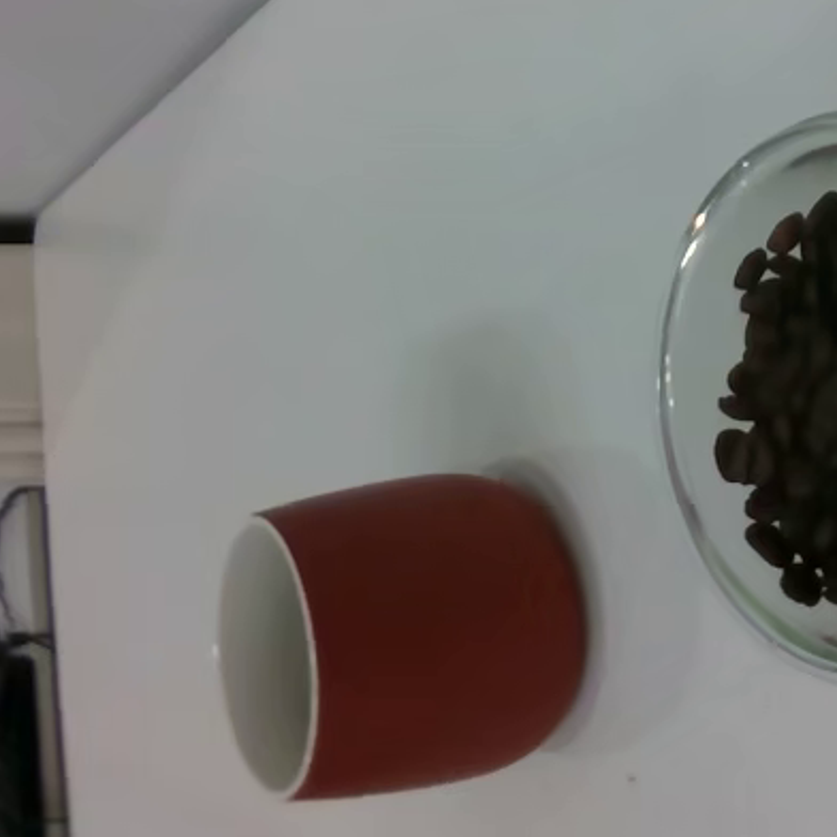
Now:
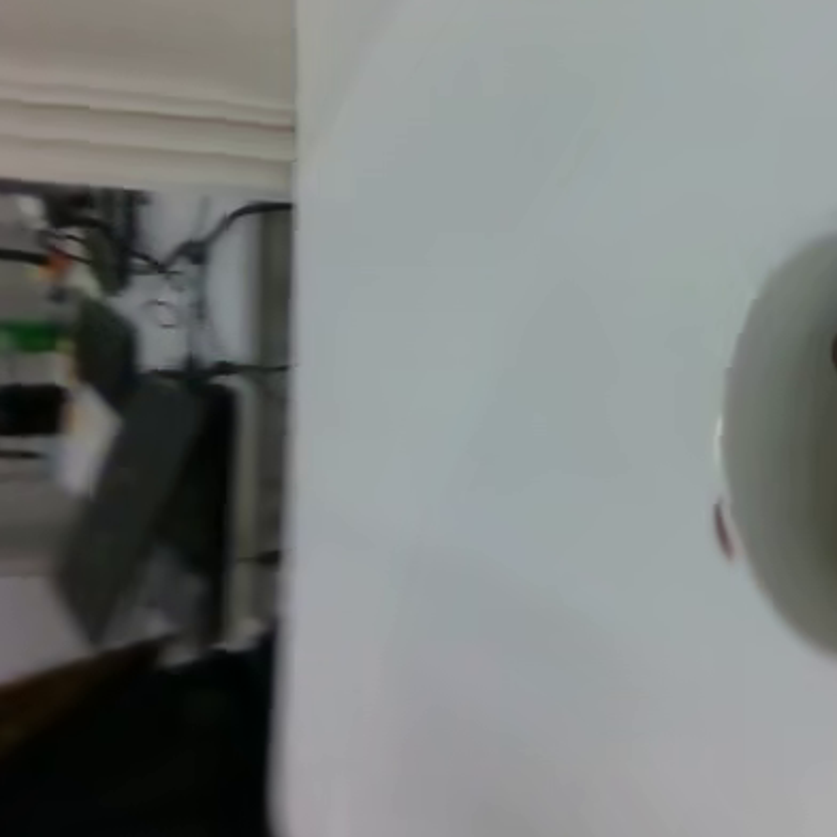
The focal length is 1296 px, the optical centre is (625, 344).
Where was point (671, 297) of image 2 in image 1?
hidden
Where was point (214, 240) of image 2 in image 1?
[2, 517]
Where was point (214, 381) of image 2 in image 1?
[14, 652]
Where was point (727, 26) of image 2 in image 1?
[305, 344]
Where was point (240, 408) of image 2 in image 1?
[38, 677]
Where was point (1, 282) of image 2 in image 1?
out of view
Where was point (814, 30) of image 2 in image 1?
[350, 348]
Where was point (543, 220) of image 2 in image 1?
[217, 490]
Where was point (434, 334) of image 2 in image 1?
[155, 589]
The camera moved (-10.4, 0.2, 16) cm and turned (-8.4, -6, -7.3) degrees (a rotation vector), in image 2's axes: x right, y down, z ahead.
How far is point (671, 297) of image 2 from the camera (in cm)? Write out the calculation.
In image 1: hidden, so can't triangulate
Depth ≈ 43.7 cm
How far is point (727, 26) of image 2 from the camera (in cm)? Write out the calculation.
In image 1: (305, 344)
Lens distortion: small
Corrected for the turn = (305, 344) rotated by (8.4, 6, 7.3) degrees = (457, 123)
Shift in x = 457 - 727 = -270 px
Pixels from centre = 457 - 625 = -168 px
Depth = (focal length × move right - pixels from centre × move ahead) / shift = (1296 × (-10.4) - (-168) × 16) / (-270) = (-13478.4 - (-2688)) / (-270) = -10790.4 / (-270) = 40.0 cm
